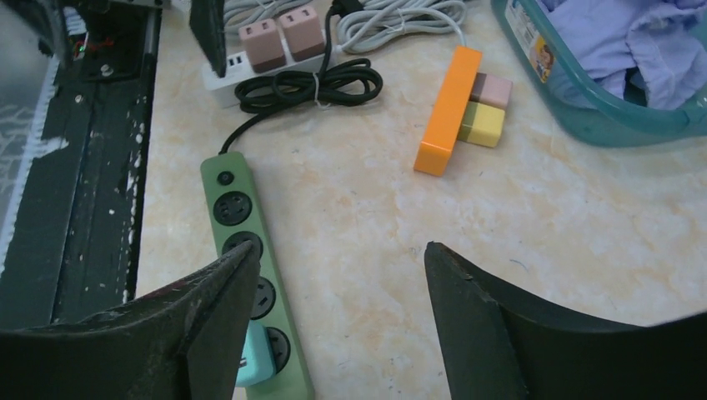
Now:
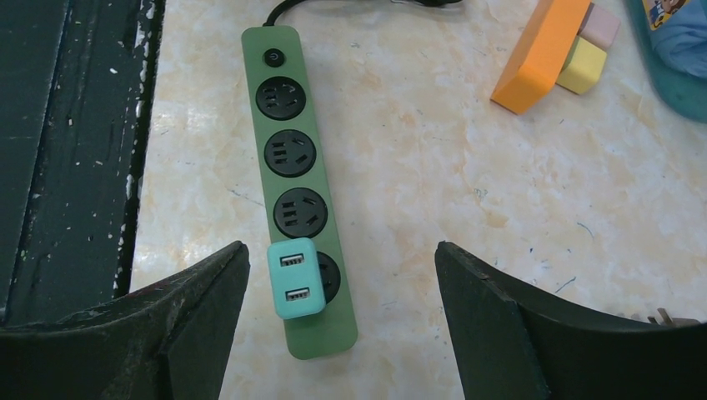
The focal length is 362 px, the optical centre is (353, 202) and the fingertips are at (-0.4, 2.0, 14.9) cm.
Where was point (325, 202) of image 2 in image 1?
[273, 284]
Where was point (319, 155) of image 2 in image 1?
[265, 247]
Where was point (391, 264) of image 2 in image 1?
[342, 327]
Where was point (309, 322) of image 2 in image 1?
[267, 391]
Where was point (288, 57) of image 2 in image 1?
[235, 175]
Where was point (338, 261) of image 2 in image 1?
[287, 333]
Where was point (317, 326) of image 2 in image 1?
[273, 392]
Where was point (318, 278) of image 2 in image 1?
[267, 350]
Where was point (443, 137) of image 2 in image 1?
[376, 209]
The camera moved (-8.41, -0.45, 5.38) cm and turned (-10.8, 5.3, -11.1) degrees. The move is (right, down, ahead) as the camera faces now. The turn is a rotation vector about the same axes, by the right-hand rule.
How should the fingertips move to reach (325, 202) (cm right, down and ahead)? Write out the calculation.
Match in image 1: (273, 284)
Lens distortion: small
Without the rotation = (273, 284) rotated by (10.8, -5.3, 11.1) degrees = (231, 196)
Shift in x = 231 - 325 = -94 px
Pixels from centre = 231 - 353 = -122 px
Depth = (focal length * move right - pixels from centre * move ahead) / shift = (362 * (-8.41) - (-122) * 5.38) / (-94) = (-3044.42 - (-656.36)) / (-94) = -2388.06 / (-94) = 25.4 cm
Right of the camera = (x - centre x) * depth / focal length = (325 - 353) * 25.4 / 362 = -2.0 cm
Down from the camera = (y - centre y) * depth / focal length = (202 - 202) * 25.4 / 362 = 0.0 cm
Offset = (right, down, depth) - fingertips = (-2.0, 0.0, 25.4) - (-0.4, 2.0, 14.9) = (-1.6, -2.0, 10.5) cm
Between the fingers? no
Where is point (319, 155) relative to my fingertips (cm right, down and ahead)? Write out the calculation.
Match in image 1: (265, 247)
Lens distortion: small
Without the rotation = (265, 247) rotated by (10.8, -5.3, 11.1) degrees = (228, 158)
Shift in x = 228 - 319 = -91 px
Pixels from centre = 228 - 353 = -125 px
Depth = (focal length * move right - pixels from centre * move ahead) / shift = (362 * (-8.41) - (-125) * 5.38) / (-91) = (-3044.42 - (-672.5)) / (-91) = -2371.92 / (-91) = 26.1 cm
Right of the camera = (x - centre x) * depth / focal length = (319 - 353) * 26.1 / 362 = -2.5 cm
Down from the camera = (y - centre y) * depth / focal length = (155 - 202) * 26.1 / 362 = -3.4 cm
Offset = (right, down, depth) - fingertips = (-2.5, -3.4, 26.1) - (-0.4, 2.0, 14.9) = (-2.1, -5.4, 11.2) cm
Between the fingers? no
